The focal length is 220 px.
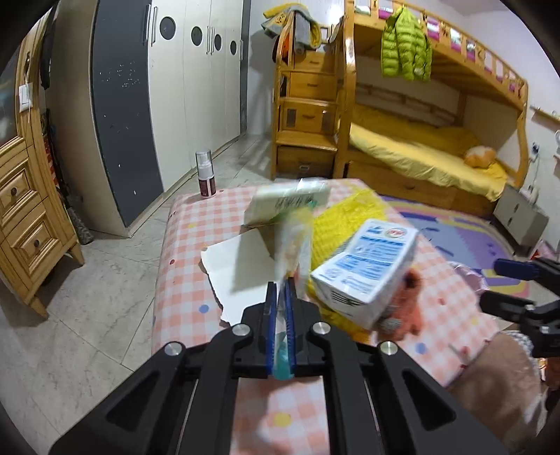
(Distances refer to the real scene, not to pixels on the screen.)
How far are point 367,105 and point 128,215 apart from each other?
8.683 ft

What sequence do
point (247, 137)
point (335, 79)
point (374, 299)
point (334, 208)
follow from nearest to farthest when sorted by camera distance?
1. point (374, 299)
2. point (334, 208)
3. point (335, 79)
4. point (247, 137)

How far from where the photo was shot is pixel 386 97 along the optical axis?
199.8 cm

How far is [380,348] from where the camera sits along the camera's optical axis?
6.4 cm

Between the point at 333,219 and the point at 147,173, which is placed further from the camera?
the point at 147,173

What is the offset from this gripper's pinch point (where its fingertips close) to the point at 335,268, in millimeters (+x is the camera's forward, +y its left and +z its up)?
(54, -50, 6)

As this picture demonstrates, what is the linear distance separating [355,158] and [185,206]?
1.18 m

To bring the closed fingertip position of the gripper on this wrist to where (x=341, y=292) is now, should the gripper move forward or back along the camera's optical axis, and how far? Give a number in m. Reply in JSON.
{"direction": "forward", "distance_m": 0.029}

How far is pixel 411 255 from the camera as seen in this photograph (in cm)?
18.1

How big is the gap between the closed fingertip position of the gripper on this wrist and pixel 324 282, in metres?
0.06

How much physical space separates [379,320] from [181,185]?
1481 mm

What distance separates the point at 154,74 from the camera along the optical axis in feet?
2.48

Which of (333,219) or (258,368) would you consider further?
(333,219)

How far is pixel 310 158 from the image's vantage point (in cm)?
143.3

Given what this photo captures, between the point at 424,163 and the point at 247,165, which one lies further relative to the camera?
the point at 247,165

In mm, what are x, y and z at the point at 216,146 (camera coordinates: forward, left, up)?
(1810, 576, 835)

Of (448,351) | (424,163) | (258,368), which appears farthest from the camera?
(424,163)

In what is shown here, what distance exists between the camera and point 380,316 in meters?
0.20

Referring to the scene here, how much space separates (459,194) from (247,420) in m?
1.85

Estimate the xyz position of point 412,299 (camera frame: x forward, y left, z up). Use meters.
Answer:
(0.194, -0.144, -0.068)

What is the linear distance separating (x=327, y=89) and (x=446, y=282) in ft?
6.31

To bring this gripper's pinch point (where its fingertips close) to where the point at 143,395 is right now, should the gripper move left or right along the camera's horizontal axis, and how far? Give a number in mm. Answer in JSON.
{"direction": "left", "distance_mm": 44}

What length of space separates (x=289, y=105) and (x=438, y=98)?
2216 mm

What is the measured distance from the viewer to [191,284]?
0.25 m

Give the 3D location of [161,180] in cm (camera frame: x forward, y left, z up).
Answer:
(112.3, 70.7, 33.6)

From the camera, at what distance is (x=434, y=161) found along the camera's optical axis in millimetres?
1172

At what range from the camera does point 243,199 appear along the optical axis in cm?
41.1
